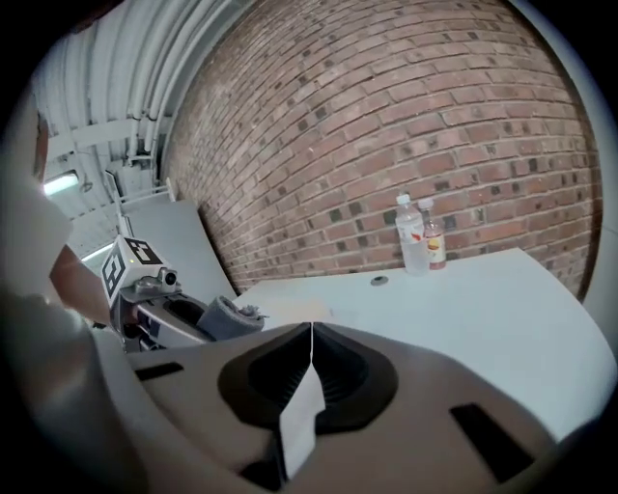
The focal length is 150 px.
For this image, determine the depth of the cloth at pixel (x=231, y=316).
About 12.7 centimetres
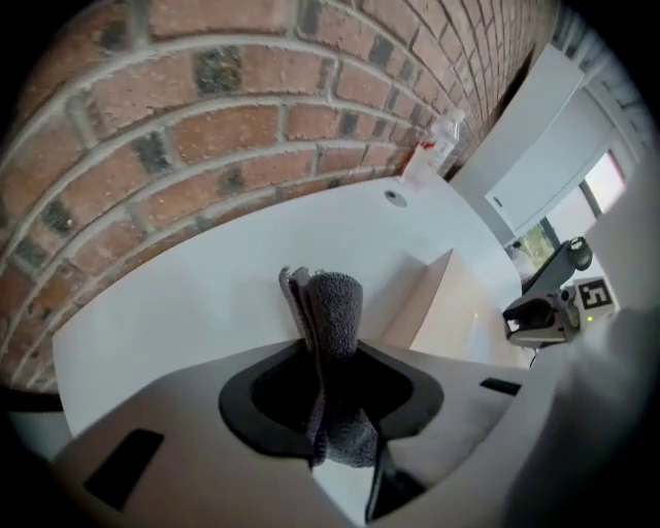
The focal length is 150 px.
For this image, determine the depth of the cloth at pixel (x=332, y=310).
About 9.5 centimetres
